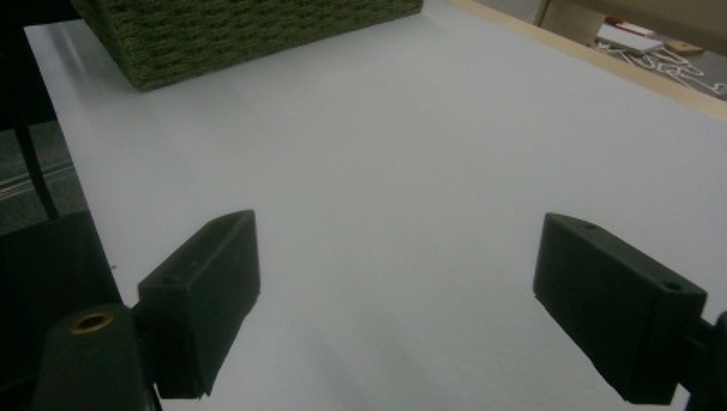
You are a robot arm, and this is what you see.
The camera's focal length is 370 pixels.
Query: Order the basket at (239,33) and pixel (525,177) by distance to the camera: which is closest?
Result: It looks like pixel (525,177) is nearer.
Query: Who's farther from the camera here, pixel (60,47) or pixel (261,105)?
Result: Farther: pixel (60,47)
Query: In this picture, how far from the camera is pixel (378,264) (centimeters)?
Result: Roughly 23.1 cm from the viewpoint.
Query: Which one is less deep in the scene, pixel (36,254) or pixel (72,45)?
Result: Pixel (36,254) is in front.
